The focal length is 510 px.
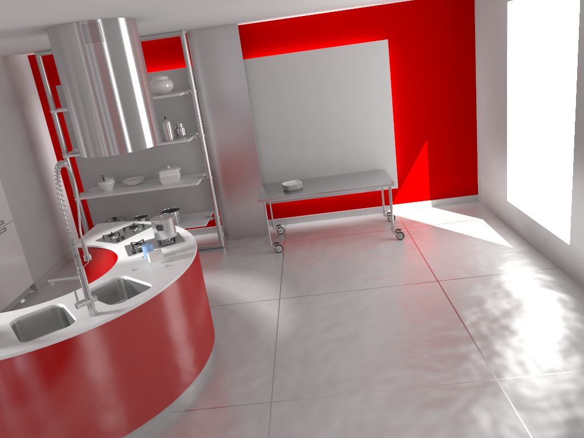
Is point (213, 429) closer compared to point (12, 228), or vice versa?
point (213, 429)

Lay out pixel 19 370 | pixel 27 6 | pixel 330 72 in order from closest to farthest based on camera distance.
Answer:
pixel 27 6
pixel 19 370
pixel 330 72

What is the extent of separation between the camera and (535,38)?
520 cm

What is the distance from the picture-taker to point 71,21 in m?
3.44

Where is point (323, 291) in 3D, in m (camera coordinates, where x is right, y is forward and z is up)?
(0.30, 4.86, -0.70)

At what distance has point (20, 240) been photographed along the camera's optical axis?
567 cm

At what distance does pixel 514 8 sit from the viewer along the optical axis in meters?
5.11

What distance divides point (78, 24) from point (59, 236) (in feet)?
12.2

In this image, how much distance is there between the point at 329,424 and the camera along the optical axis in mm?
3140

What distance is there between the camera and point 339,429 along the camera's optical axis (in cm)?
309

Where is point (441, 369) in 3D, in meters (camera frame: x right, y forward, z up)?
(1.04, 3.51, -1.04)

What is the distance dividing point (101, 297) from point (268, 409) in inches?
53.9

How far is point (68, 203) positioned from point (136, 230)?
2870 millimetres

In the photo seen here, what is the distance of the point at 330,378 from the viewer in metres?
3.57

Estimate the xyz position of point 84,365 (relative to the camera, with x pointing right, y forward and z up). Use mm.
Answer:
(-1193, 2910, -845)

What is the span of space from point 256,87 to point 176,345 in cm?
362

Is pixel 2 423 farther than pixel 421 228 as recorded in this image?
No

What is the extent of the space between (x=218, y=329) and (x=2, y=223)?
280 centimetres

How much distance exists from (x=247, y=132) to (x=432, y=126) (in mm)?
2357

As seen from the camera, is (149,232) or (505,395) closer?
(505,395)

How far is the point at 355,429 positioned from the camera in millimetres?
3065

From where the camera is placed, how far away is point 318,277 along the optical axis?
5.17 metres

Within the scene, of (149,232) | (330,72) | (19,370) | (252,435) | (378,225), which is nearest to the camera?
(19,370)
